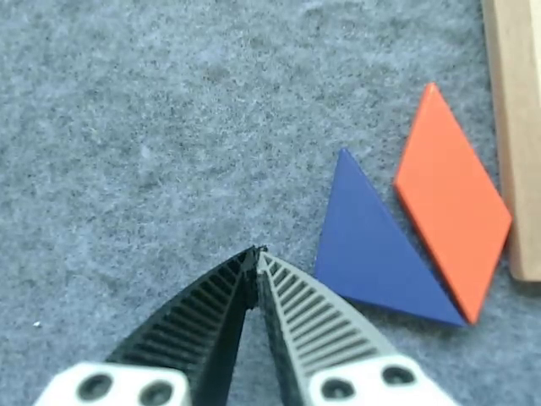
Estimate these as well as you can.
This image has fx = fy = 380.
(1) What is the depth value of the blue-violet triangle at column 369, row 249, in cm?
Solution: approximately 11.7 centimetres
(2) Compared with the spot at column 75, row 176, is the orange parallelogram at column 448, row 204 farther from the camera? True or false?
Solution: false
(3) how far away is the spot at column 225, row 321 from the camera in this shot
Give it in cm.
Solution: approximately 9.5 centimetres
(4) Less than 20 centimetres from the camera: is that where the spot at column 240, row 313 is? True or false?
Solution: true
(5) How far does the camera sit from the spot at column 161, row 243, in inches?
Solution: approximately 5.4 inches
